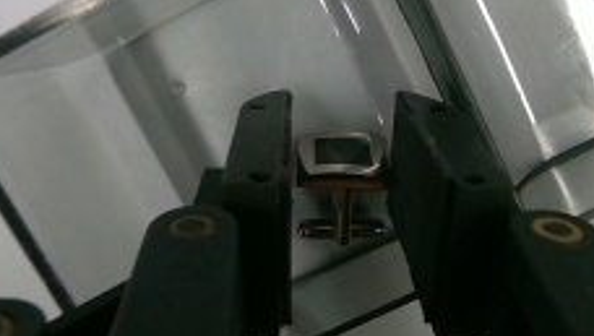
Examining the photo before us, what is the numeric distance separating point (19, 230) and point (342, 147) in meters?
0.049

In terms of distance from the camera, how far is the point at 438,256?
75 mm

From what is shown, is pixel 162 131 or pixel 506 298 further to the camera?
pixel 162 131

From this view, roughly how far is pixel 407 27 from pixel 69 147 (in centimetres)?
7.2

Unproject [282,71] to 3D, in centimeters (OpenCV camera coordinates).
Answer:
(-0.3, -1.9, 11.0)

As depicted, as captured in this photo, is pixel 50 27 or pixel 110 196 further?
pixel 110 196

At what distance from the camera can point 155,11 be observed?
10.6 cm

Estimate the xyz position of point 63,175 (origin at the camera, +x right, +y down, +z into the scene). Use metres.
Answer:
(-0.048, 0.001, 0.117)

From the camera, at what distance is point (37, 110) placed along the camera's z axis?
11.0 cm

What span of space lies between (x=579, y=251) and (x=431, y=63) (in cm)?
5.4

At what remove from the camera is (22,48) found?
0.065 meters

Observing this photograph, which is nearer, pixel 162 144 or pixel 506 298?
pixel 506 298

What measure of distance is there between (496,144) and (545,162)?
1.1cm

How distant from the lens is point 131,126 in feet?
0.371

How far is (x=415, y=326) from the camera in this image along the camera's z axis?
0.124m

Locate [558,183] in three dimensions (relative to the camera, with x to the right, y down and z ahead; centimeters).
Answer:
(5.3, 0.3, 11.4)

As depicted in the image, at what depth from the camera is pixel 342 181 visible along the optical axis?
92mm

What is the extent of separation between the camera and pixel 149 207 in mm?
118

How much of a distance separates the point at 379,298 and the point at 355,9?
0.191 feet

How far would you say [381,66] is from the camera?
0.357ft
